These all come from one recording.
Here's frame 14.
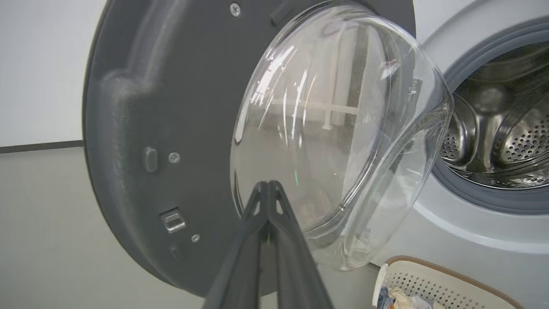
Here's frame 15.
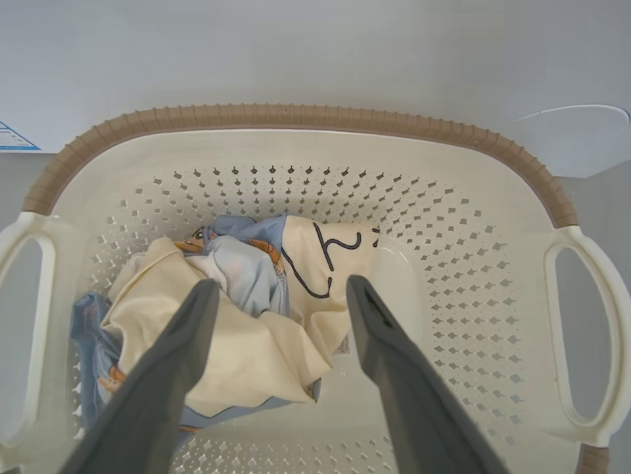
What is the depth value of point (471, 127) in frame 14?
roughly 23.2 inches
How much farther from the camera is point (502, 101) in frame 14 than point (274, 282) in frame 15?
12.4 inches
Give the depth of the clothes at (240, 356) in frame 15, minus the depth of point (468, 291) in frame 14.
-9.4 inches
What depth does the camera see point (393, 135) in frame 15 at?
roughly 7.0 inches
